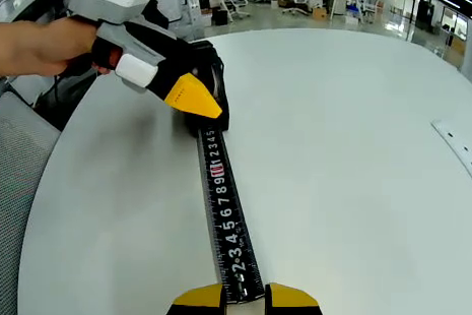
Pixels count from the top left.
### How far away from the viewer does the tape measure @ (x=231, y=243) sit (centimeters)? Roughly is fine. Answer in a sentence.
The tape measure @ (x=231, y=243) is at a depth of 12 centimeters.

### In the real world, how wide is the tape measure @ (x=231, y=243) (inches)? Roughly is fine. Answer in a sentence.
Width-wise, the tape measure @ (x=231, y=243) comes in at 1 inch.

